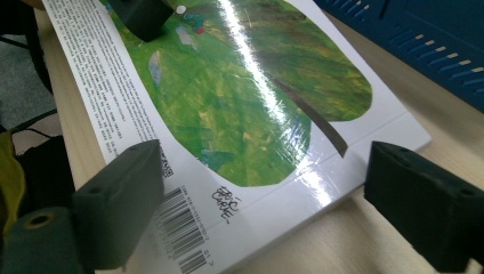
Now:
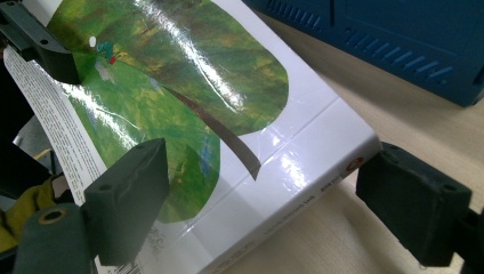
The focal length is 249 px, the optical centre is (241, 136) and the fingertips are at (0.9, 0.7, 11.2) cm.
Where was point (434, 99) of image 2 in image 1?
[478, 116]
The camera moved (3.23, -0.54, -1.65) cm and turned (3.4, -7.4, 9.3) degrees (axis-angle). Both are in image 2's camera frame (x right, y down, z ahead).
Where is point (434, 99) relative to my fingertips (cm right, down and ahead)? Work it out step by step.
Match in image 1: (478, 116)
Lens distortion: small
With the camera's turn undone = (478, 116) rotated by (-3.4, 7.4, -9.3) degrees = (539, 83)
Disparity in x = 539 - 434 = 105 px
Pixels from centre = 539 - 241 = 298 px
Depth = (focal length × move right - pixels from centre × move ahead) / disparity = (249 × 3.23 - 298 × (-1.65)) / 105 = (804.27 - (-491.7)) / 105 = 1295.97 / 105 = 12.3 cm
Right of the camera = (x - centre x) × depth / focal length = (434 - 241) × 12.3 / 249 = 9.5 cm
Down from the camera = (y - centre y) × depth / focal length = (99 - 136) × 12.3 / 249 = -1.8 cm
Offset = (right, down, depth) - fingertips = (9.5, -1.8, 12.3) - (0.9, 0.7, 11.2) = (8.6, -2.5, 1.1) cm
Between the fingers? no
